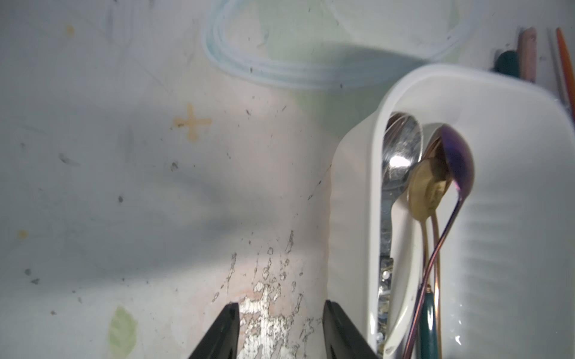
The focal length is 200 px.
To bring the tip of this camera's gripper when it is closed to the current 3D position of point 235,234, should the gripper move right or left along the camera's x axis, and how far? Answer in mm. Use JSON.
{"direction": "left", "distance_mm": 34}

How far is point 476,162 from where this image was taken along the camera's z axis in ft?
0.595

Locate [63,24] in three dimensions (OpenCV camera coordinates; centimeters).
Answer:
(-13.2, -9.5, 12.2)

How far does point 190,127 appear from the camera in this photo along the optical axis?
0.455 ft

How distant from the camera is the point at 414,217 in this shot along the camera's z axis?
15.6cm

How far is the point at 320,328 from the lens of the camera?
0.161 m

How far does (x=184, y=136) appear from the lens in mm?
138

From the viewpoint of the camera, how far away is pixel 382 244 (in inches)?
6.18

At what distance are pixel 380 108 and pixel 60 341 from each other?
0.224m

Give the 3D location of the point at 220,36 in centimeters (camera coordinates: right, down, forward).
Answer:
(-4.4, -10.2, 14.4)

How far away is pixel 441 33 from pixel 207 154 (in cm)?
23.9

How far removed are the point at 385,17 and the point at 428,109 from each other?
9.7cm

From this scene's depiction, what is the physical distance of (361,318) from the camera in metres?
0.102

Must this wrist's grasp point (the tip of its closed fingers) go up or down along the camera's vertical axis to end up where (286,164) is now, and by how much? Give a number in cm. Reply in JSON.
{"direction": "up", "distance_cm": 6.8}

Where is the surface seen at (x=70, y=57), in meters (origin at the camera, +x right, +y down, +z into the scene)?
(-0.129, -0.076, 0.123)

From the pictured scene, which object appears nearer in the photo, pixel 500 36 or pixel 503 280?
pixel 503 280

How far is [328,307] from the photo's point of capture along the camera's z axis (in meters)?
0.087

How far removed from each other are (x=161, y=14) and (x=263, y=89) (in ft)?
0.261

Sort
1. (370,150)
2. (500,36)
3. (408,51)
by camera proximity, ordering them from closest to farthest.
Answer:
(370,150) < (408,51) < (500,36)

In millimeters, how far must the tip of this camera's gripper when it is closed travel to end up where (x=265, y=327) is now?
73

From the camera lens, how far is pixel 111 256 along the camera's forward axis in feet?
0.420

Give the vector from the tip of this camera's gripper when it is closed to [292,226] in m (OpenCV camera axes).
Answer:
(0.008, -0.024, 0.060)

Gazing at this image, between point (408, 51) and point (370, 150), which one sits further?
point (408, 51)

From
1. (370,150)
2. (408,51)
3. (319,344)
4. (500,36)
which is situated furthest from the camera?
(500,36)

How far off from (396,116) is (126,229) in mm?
194

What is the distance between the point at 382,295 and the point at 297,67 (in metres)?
0.178

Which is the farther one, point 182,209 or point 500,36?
point 500,36
